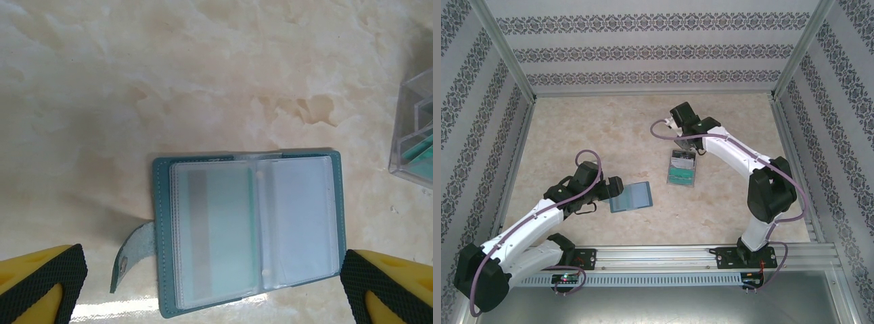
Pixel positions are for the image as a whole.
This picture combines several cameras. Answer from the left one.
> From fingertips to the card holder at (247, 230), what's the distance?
9.8 cm
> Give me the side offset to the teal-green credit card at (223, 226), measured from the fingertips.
right 0.6 cm
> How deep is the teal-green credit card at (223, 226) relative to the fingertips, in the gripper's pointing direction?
7.5 cm
